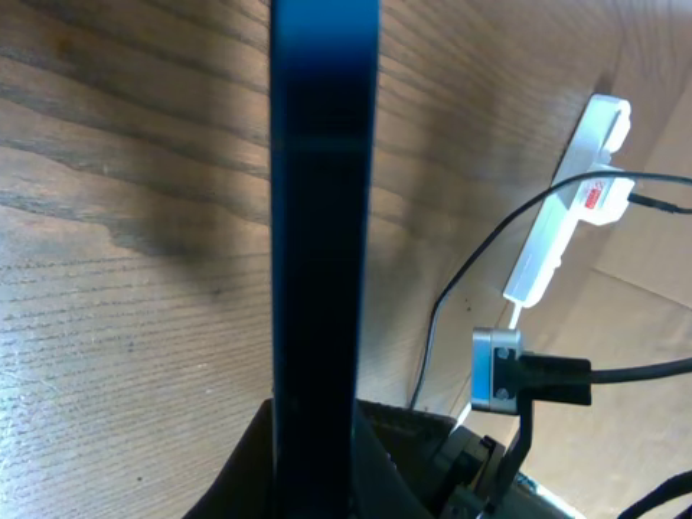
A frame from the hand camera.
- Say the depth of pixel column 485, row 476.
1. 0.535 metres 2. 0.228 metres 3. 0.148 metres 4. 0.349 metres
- 2. 0.228 metres
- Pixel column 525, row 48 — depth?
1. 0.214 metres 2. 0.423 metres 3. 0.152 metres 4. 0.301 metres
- 4. 0.301 metres
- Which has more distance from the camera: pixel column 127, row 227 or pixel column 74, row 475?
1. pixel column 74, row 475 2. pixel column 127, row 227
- 1. pixel column 74, row 475
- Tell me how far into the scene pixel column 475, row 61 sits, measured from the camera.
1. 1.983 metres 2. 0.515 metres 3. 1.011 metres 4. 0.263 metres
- 4. 0.263 metres
